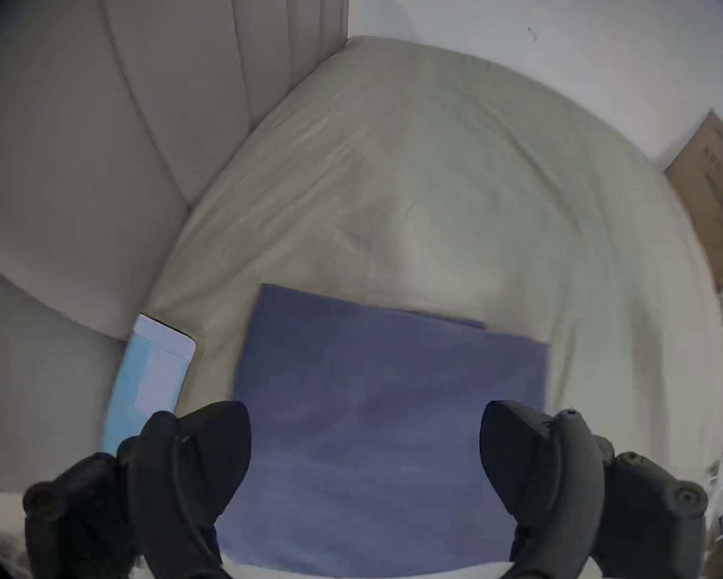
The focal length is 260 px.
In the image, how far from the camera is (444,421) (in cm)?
18.2

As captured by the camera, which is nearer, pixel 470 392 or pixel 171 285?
pixel 470 392

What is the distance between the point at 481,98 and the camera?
430mm

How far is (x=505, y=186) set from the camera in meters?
0.295

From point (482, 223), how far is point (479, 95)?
0.417 metres

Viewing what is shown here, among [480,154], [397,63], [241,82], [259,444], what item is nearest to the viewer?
[259,444]

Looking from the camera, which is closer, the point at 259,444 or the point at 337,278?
the point at 259,444

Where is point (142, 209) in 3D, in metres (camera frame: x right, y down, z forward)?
(-0.190, -0.070, 0.168)

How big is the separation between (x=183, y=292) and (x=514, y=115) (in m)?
0.645

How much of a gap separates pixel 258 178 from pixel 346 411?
0.908 ft

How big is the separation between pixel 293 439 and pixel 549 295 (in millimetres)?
278

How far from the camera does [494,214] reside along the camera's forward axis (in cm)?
27.1

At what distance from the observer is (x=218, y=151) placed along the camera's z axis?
24.9cm

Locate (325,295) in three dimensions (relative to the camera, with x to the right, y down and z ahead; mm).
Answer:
(-31, 5, 222)

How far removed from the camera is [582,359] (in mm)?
200

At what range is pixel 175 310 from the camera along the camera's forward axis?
8.31 inches

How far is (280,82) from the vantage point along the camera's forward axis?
0.312 meters

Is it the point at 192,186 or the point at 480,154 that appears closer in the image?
the point at 192,186

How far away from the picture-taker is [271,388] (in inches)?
7.47

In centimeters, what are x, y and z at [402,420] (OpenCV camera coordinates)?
(3.1, 10.0, 18.3)

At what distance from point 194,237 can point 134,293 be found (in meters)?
0.094

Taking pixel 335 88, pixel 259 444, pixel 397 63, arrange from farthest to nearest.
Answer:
pixel 397 63
pixel 335 88
pixel 259 444

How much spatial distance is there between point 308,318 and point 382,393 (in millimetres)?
85
